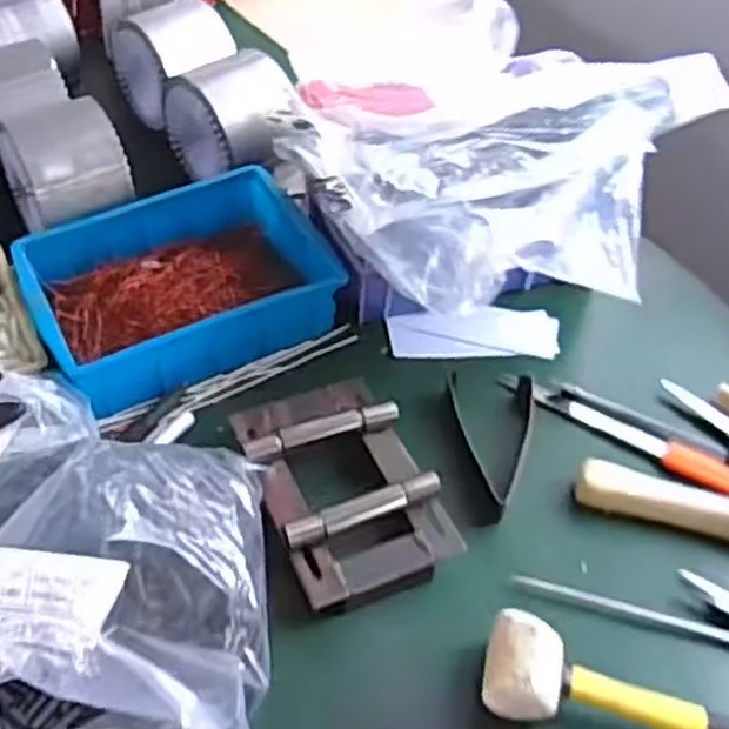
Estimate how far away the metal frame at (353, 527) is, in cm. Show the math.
Opposite edges: (309, 391), (392, 591)
Physical size: about 18.5 cm
Apparent size = sqrt((392 - 309)^2 + (591 - 391)^2) = 217 px
Focal length: about 870 px
Depth = focal length * physical size / apparent size = 870 * 18.5 / 217 = 74.2 cm
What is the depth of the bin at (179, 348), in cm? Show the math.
Opposite edges: (40, 344), (328, 241)
Physical size: about 31.6 cm
Apparent size = sqrt((328 - 40)^2 + (344 - 241)^2) = 306 px
Depth = focal length * physical size / apparent size = 870 * 31.6 / 306 = 89.8 cm
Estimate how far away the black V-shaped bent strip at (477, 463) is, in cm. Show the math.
Opposite edges: (510, 390), (503, 519)
Physical size: about 11.5 cm
Apparent size = sqrt((510 - 503)^2 + (519 - 390)^2) = 129 px
Depth = focal length * physical size / apparent size = 870 * 11.5 / 129 = 77.6 cm
